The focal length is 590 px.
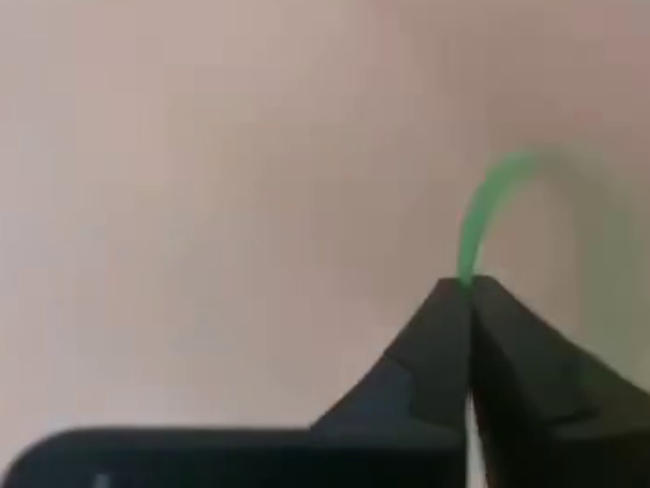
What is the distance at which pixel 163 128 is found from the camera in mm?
130

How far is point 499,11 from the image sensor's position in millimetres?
111

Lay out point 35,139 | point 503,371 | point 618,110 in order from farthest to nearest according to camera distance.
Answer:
1. point 35,139
2. point 618,110
3. point 503,371

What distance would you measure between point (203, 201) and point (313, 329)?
0.122ft

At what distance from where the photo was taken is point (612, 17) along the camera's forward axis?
0.352 feet

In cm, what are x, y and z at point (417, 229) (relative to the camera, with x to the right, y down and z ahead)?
(2.0, -0.3, 12.7)

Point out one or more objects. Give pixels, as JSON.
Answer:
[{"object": "green rubber band", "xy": [479, 212]}]

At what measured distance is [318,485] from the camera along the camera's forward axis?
0.036 meters

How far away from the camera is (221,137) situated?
5.06 inches

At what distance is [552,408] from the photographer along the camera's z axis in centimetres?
6.2

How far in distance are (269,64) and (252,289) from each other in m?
0.049

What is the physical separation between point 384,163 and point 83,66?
6.6cm

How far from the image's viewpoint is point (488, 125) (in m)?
0.118

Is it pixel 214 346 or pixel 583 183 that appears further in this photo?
pixel 214 346

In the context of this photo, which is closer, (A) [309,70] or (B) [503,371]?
(B) [503,371]

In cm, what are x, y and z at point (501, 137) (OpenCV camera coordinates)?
(3.6, -2.2, 11.8)

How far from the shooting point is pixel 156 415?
152 mm

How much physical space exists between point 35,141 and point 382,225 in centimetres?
7.7
